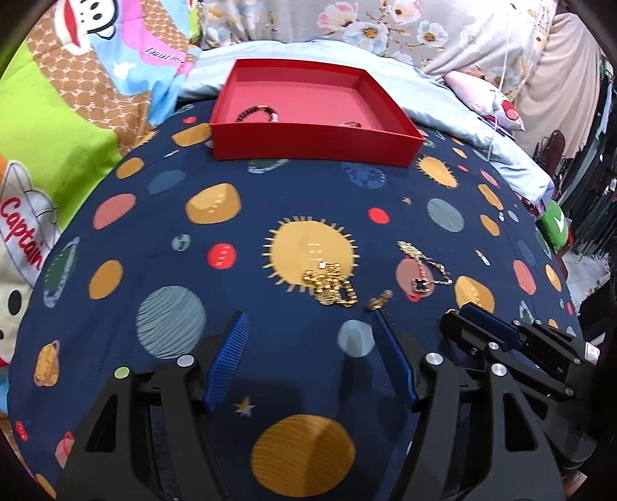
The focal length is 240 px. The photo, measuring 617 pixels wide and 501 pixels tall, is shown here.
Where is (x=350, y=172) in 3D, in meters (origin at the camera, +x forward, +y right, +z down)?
(0.240, 0.044, -0.083)

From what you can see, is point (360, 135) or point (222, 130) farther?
point (360, 135)

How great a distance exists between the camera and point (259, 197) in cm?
20.2

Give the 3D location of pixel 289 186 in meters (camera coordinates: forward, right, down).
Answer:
(0.215, -0.018, -0.059)

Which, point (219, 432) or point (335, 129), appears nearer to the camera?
point (219, 432)

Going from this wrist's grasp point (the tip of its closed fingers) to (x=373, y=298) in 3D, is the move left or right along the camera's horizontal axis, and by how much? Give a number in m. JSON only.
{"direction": "right", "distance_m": 0.045}

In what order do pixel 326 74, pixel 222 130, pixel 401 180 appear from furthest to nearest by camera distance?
pixel 326 74 > pixel 401 180 > pixel 222 130

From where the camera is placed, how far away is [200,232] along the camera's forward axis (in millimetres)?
170

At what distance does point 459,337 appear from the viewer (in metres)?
0.12

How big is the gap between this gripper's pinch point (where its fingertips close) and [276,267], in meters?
0.04

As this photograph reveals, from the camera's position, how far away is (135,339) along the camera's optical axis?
0.365ft

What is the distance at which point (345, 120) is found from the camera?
314mm

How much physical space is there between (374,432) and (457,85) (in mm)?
1349

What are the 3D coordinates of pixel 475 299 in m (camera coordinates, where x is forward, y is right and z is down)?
(0.168, 0.146, 0.043)

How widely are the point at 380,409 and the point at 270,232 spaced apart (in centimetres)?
14.6

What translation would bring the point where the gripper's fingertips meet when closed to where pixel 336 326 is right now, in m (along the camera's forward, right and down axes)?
(0.012, 0.018, 0.013)

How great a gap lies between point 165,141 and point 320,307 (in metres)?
0.29

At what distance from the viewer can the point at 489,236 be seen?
225 mm

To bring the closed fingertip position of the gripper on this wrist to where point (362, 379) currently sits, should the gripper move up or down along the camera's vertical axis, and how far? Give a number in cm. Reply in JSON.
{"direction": "down", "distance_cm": 4.1}

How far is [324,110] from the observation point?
31.9cm

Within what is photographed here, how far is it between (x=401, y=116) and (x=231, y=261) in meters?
0.29

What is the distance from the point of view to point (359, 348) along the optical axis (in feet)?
0.44

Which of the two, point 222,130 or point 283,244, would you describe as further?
point 222,130

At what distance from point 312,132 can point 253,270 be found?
0.499 feet

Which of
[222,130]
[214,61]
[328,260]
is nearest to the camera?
[328,260]

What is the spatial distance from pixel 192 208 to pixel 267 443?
0.18 metres

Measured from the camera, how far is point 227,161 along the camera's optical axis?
232 millimetres
